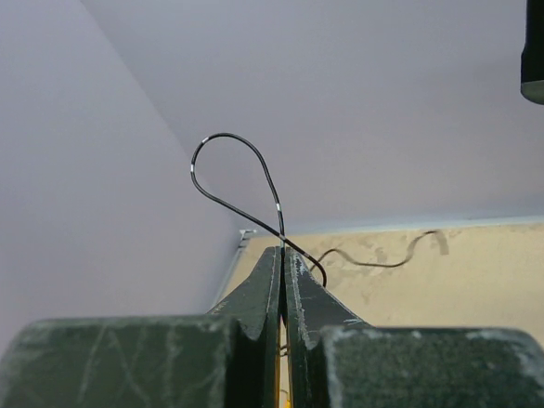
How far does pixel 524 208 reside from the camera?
74.7cm

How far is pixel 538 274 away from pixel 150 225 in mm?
810

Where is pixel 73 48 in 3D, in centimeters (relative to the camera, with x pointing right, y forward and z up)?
(-39.3, 73.9, 30.7)

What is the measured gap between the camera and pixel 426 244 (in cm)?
80.1

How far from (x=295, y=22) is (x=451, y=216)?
53.5 cm

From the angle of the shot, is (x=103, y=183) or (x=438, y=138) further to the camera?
(x=103, y=183)

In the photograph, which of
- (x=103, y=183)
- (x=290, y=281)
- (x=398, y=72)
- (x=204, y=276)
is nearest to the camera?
(x=290, y=281)

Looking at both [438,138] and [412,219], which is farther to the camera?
[412,219]

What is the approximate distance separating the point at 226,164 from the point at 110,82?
324 mm

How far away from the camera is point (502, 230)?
74.3 centimetres

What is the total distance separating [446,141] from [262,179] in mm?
450

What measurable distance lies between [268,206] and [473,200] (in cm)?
51.3

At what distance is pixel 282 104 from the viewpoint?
0.775 m

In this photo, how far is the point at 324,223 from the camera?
0.991 m

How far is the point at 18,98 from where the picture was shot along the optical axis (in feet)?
2.113

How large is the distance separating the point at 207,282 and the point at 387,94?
665 millimetres

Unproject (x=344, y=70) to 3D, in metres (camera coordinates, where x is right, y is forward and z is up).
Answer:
(0.135, 0.676, 0.248)

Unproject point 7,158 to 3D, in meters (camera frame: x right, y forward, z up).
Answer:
(-0.441, 0.623, 0.076)

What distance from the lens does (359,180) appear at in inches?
33.38

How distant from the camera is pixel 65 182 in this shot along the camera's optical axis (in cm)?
70.2

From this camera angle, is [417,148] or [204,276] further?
[204,276]

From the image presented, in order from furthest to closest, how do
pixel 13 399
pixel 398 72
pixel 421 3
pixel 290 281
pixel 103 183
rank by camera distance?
pixel 103 183 > pixel 398 72 > pixel 421 3 > pixel 290 281 > pixel 13 399

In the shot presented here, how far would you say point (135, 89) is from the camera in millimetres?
858
